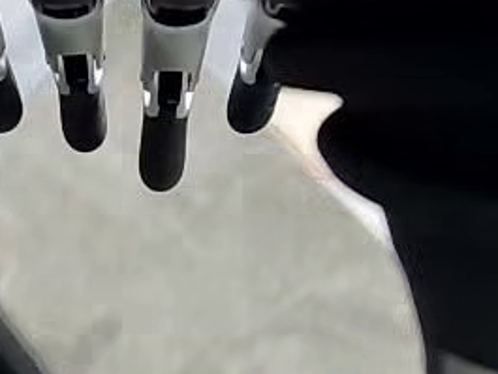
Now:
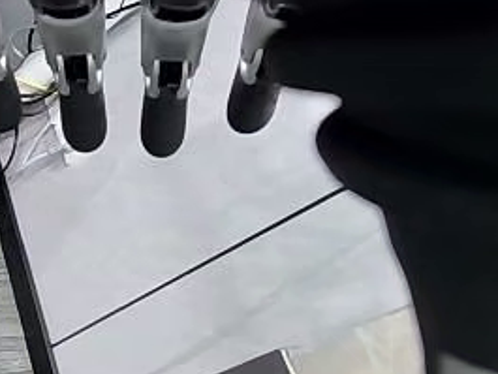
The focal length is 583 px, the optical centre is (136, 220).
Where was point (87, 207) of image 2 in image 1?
out of view
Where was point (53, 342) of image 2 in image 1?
out of view
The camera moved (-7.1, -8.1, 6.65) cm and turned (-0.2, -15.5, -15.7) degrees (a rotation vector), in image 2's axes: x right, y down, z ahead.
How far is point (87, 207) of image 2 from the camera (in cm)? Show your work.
In image 1: out of view, so can't triangulate
Depth by eye: about 90.9 cm
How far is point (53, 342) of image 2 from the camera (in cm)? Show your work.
In image 1: out of view, so can't triangulate
Depth by eye: about 91.6 cm
